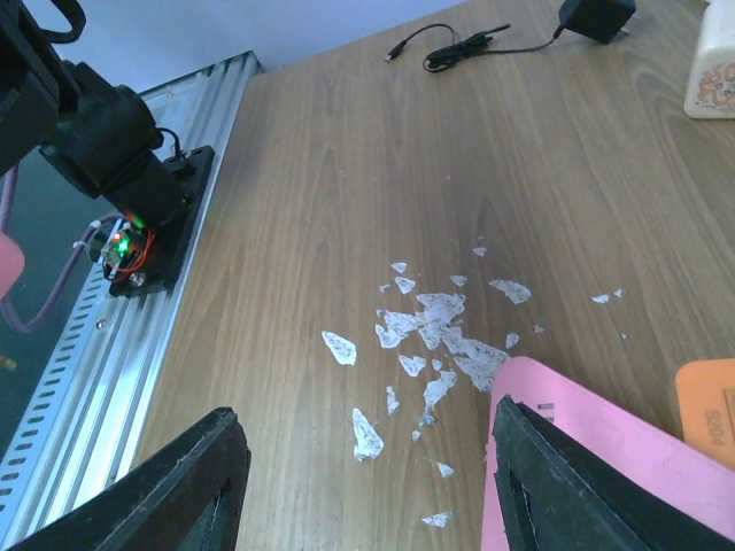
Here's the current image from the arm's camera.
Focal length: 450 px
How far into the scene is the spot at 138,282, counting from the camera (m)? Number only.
0.408
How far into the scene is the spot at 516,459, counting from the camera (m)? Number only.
0.082
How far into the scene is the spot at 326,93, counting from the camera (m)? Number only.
0.516
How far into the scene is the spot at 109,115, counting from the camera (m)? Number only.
0.356
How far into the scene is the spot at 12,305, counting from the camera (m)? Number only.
0.466
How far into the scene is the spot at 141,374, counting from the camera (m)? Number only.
0.356
